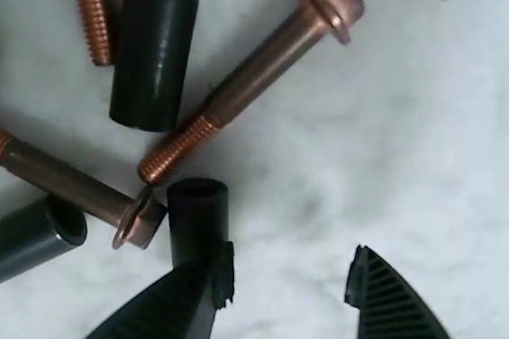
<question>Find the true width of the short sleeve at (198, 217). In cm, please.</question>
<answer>1.7 centimetres.</answer>
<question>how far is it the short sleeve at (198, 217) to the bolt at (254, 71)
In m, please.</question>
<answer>0.042 metres.</answer>
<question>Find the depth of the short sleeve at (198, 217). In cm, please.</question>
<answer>11.4 centimetres.</answer>
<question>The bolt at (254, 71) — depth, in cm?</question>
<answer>10.3 centimetres.</answer>
